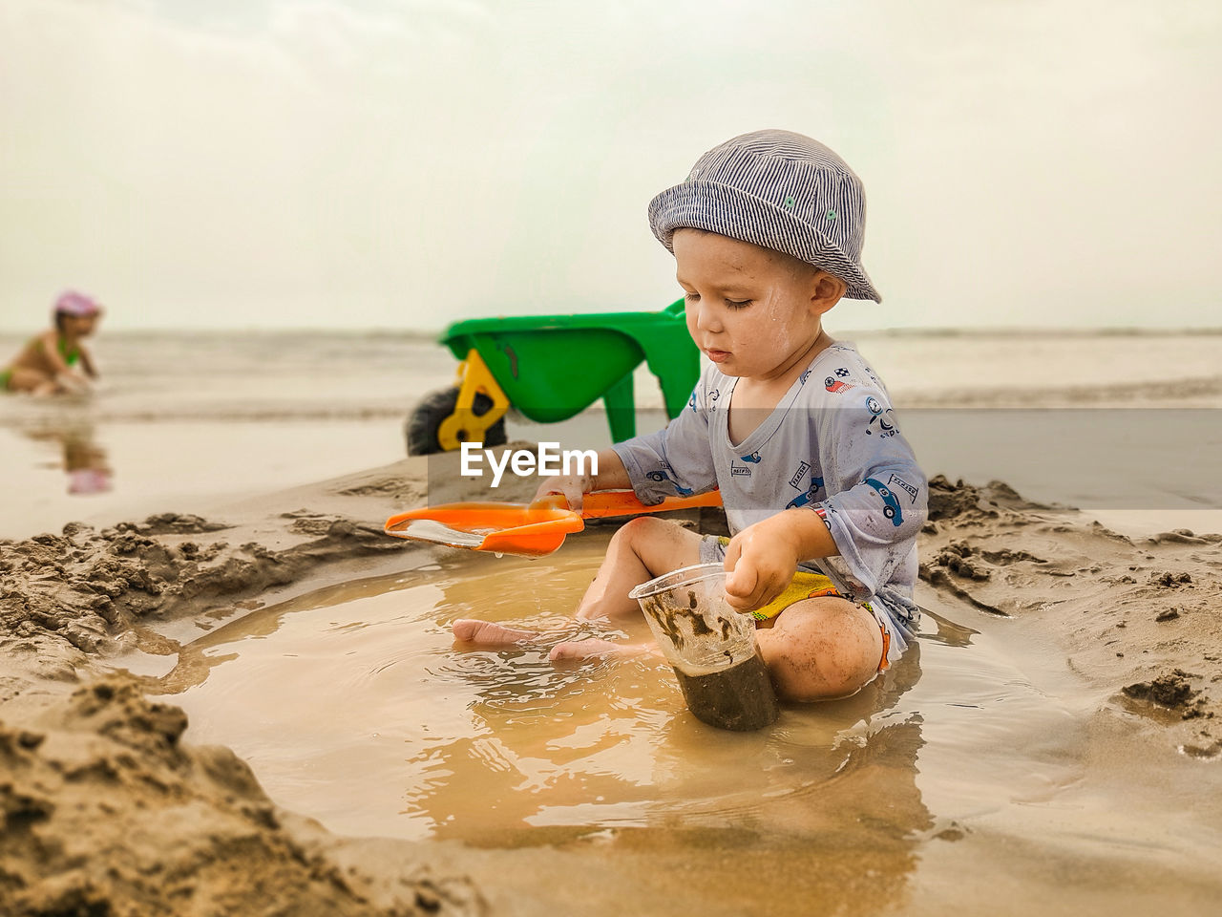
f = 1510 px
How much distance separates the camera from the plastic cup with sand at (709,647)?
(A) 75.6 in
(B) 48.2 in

(B) 48.2 in

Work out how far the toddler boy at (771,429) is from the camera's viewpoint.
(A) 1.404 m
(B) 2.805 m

(A) 1.404 m

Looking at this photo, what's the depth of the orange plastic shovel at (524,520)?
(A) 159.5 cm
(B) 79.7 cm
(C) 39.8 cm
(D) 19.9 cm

(A) 159.5 cm

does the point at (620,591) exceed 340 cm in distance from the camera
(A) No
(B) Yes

(A) No

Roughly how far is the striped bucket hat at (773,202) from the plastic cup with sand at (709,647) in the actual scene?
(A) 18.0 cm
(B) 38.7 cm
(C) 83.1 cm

(B) 38.7 cm

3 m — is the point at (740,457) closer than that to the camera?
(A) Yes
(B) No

(A) Yes

